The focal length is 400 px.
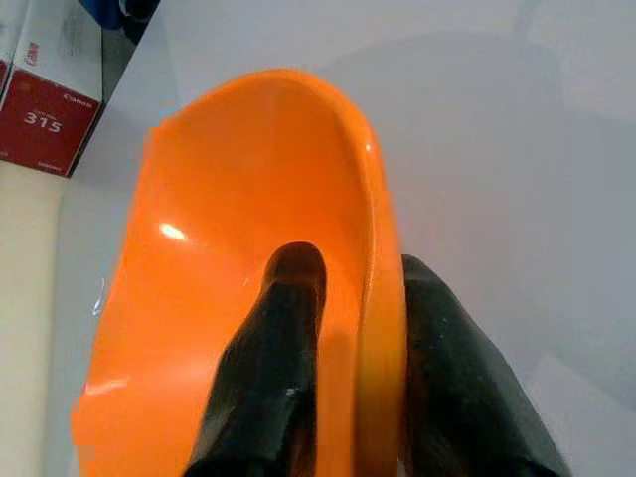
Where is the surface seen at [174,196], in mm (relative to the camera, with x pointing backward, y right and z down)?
(-187, -66, -17)

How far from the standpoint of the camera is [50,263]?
51.9cm

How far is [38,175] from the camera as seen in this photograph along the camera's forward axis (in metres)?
0.581

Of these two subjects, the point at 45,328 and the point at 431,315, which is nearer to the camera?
the point at 431,315

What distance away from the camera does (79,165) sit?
52.9 cm

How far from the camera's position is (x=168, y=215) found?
192mm

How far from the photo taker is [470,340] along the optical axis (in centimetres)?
6.3

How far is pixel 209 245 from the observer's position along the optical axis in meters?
0.190

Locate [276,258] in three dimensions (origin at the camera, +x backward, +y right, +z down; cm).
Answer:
(-8.9, -0.9, 0.6)

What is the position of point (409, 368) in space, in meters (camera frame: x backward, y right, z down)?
(-0.063, 0.015, 0.021)

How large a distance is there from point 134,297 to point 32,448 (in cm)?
30.5

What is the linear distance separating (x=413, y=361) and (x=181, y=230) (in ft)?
0.509

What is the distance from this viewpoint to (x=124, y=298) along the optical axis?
0.201 m

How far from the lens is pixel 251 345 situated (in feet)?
0.209

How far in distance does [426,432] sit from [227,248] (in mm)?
144

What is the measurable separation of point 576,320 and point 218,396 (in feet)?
0.253

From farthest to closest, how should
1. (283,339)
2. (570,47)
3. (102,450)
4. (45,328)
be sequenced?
(45,328), (102,450), (570,47), (283,339)

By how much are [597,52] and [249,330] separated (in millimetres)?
107

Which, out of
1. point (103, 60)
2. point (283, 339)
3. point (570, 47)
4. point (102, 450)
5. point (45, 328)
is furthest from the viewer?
point (103, 60)

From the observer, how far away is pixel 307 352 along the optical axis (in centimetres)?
6.1

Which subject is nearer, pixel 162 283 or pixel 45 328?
pixel 162 283

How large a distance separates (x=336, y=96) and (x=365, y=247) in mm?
37

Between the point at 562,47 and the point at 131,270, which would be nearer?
the point at 562,47
